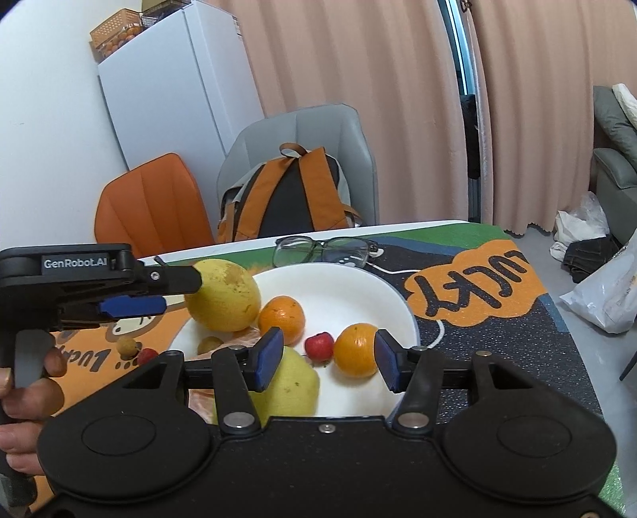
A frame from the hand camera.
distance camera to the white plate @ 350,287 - 25.9 centimetres
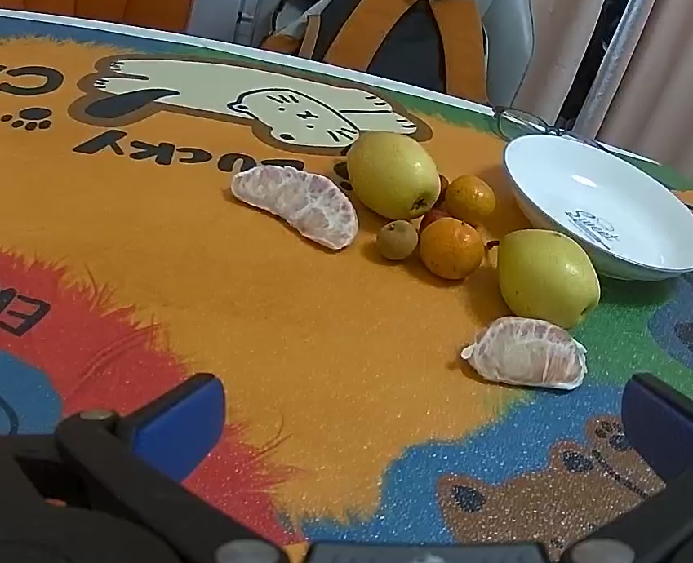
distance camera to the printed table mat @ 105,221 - 37.1 centimetres
